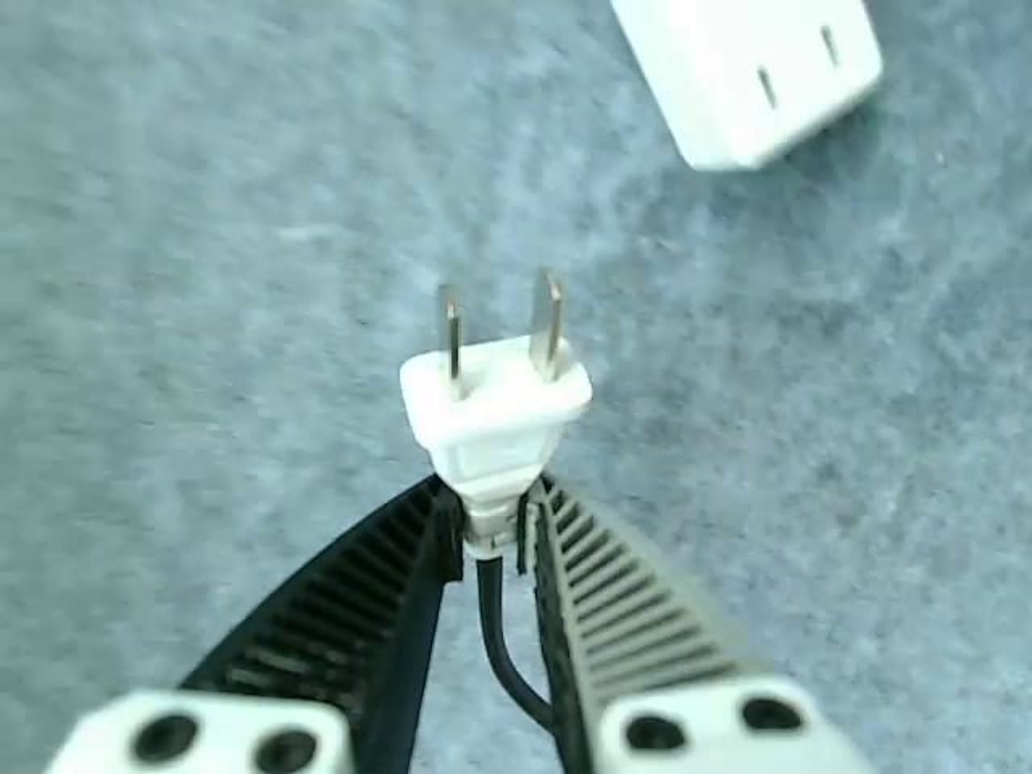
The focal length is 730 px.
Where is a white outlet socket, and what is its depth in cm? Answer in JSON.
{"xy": [752, 73], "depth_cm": 11.1}
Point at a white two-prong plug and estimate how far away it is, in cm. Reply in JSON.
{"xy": [492, 405], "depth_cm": 10.1}
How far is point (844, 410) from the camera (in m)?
0.162
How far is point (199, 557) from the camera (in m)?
0.189
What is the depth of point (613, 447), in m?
0.167
